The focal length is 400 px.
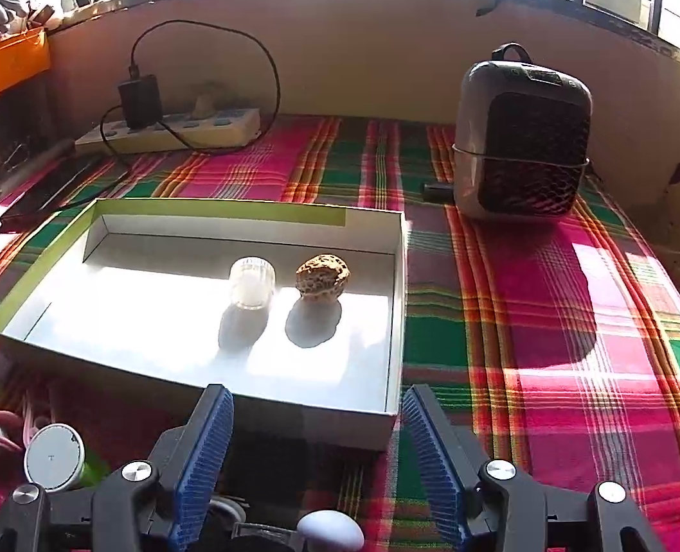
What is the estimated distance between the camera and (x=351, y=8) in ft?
1.383

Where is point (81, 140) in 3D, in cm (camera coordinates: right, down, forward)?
(-35.7, -19.7, 44.4)

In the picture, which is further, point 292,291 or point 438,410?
point 292,291

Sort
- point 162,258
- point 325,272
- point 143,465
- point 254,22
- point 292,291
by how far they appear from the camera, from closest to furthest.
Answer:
point 143,465
point 325,272
point 292,291
point 162,258
point 254,22

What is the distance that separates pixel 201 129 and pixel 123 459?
381mm

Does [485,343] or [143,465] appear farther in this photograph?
[485,343]

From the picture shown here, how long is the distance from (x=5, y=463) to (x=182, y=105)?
527 mm

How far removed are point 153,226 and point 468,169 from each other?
250 mm

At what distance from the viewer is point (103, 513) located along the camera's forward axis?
0.056 m

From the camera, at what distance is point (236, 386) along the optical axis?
0.194 meters

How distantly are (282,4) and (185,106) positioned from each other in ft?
0.690

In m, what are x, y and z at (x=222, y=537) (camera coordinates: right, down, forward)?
(-0.046, 0.105, 0.128)

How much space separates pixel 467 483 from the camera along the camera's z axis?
0.072m

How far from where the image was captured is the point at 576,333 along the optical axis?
0.739 ft

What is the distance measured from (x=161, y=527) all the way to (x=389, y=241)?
0.762 ft

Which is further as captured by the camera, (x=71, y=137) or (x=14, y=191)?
(x=71, y=137)

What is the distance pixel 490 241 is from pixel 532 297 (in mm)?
65

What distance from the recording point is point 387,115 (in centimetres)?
51.4

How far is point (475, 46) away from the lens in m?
0.430

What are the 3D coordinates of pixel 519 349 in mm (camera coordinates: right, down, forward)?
(108, 43, 217)

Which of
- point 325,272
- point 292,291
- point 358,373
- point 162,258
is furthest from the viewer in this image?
point 162,258

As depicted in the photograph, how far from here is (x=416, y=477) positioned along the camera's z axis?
0.521 feet

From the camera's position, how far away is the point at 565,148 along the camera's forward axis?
0.863 ft
